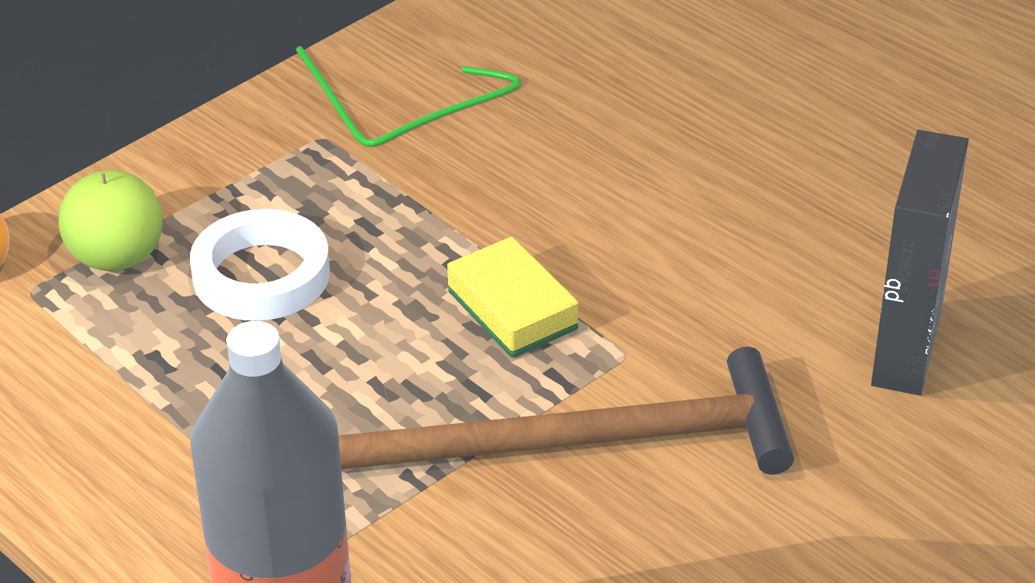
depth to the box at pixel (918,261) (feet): 5.2
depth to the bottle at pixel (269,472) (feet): 4.2
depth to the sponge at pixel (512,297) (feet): 5.6
